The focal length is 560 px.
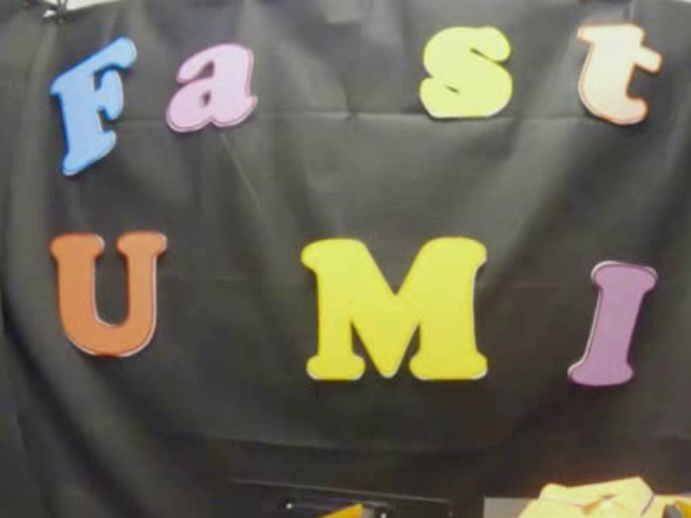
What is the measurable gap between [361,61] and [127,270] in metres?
0.710

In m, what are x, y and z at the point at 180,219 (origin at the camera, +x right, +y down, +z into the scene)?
(-0.364, -0.098, 1.174)

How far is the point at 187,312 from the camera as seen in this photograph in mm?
1167

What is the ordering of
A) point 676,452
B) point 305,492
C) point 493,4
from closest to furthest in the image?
point 305,492, point 676,452, point 493,4

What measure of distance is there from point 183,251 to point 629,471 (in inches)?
42.88

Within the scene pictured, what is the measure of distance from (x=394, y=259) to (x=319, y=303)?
6.95 inches

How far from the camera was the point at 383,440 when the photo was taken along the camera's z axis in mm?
1084

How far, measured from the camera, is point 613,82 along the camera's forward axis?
103.4 centimetres

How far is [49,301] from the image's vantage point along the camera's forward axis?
1.220 meters

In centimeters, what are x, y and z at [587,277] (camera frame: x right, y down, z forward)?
(46.8, 3.9, 102.0)

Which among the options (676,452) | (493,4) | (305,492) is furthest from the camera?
(493,4)

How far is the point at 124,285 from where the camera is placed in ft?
3.915

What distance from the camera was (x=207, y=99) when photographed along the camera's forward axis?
1.167m

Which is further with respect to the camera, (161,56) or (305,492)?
(161,56)

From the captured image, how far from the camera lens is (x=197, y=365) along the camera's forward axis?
45.71 inches

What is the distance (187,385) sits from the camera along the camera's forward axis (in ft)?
3.821

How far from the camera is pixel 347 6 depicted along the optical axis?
1133 millimetres

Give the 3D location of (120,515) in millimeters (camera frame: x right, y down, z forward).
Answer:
(-636, 699, 1202)

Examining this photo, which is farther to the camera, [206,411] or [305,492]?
[206,411]

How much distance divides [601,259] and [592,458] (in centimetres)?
48.0

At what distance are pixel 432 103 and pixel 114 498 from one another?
128.9 cm

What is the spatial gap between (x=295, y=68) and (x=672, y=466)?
1.254m

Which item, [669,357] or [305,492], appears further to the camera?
[669,357]
